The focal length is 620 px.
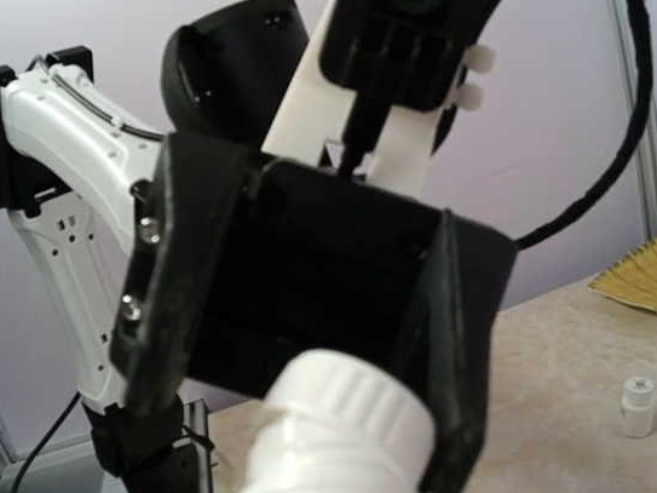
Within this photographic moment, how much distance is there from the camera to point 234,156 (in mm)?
139

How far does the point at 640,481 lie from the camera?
1.525 feet

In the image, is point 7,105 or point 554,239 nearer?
point 7,105

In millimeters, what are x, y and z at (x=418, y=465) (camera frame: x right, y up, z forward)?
(14, -34, 92)

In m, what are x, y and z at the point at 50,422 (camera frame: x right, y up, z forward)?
(-0.377, -0.238, 0.777)

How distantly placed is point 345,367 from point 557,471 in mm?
489

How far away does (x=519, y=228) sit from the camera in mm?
873

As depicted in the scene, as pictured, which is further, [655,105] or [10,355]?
[655,105]

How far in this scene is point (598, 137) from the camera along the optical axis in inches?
34.24

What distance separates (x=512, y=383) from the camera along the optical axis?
0.661m

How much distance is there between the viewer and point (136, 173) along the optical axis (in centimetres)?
32.4

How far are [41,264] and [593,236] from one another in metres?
0.774

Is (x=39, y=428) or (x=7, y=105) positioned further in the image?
(x=39, y=428)

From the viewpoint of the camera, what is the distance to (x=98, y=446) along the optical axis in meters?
0.539

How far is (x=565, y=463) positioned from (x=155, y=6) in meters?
0.657

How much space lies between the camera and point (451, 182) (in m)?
0.831

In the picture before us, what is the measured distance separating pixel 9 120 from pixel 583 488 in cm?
53.0

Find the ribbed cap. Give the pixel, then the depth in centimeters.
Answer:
[352,405], 9.3 centimeters
